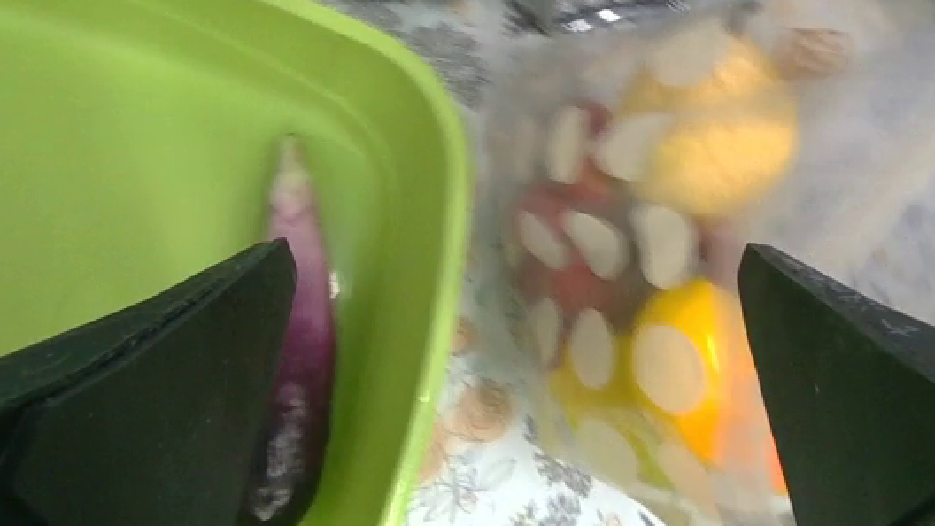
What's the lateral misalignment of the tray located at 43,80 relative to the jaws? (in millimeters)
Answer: 211 mm to the left.
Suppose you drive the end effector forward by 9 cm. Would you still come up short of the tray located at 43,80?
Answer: Yes.
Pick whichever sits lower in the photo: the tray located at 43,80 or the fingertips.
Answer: The fingertips.
